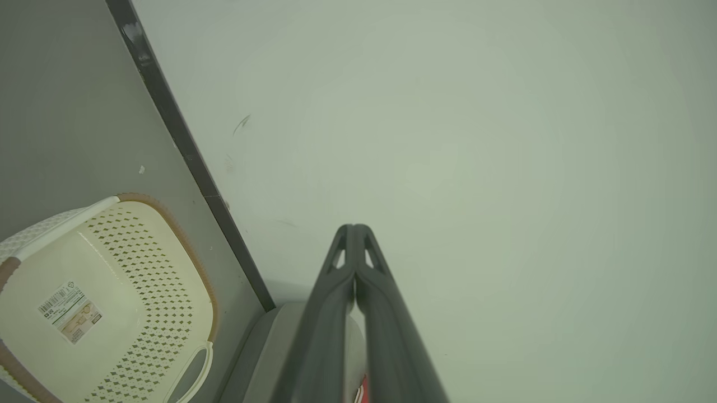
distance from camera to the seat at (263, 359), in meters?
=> 0.637 m
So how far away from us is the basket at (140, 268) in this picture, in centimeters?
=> 43.8 cm
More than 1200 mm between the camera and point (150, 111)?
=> no
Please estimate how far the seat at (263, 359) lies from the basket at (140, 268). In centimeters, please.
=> 35.5 cm
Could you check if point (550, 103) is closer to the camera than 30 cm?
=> no
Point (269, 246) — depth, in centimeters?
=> 73.1 cm
